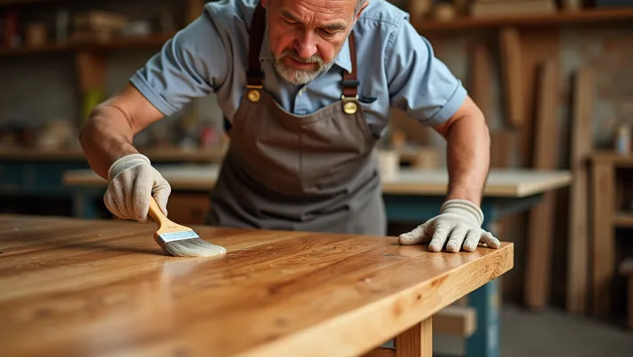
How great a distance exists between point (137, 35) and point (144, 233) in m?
4.30

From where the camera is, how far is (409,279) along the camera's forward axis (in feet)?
3.49

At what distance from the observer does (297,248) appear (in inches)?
53.9

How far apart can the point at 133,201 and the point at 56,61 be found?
5381mm

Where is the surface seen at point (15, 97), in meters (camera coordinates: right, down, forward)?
(-2.69, -0.72, 6.55)

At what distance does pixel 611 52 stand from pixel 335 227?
125 inches

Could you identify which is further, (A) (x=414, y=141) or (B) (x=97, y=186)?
(A) (x=414, y=141)

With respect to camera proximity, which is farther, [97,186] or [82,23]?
[82,23]

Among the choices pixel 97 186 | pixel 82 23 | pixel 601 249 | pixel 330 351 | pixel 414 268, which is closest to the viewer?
pixel 330 351

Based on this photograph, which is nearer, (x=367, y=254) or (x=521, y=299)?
(x=367, y=254)

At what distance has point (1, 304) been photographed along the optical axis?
2.93 ft

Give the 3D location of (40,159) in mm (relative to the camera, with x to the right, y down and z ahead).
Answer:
(-2012, -135, 5342)

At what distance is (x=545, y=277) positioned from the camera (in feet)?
15.1

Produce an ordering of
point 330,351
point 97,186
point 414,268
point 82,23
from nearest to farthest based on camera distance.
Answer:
point 330,351, point 414,268, point 97,186, point 82,23

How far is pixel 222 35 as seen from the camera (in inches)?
72.4

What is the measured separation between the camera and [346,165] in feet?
6.58

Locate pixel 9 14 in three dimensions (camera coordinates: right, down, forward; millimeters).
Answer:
(-2696, -1437, 6425)

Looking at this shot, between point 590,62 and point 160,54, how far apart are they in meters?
3.52

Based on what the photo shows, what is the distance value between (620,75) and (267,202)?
328 centimetres

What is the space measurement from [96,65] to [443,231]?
16.9ft

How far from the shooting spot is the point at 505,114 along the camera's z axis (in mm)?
4815

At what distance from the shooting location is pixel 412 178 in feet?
10.4

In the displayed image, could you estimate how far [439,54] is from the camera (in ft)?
16.3
